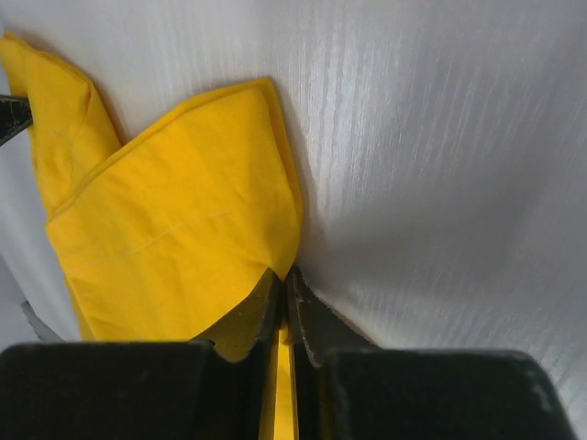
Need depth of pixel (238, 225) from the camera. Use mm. 137 millimetres
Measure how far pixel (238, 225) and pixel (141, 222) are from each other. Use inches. 3 inches
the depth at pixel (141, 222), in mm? 180 millimetres
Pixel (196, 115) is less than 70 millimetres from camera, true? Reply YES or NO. NO
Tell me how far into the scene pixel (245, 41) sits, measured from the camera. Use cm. 11 centimetres
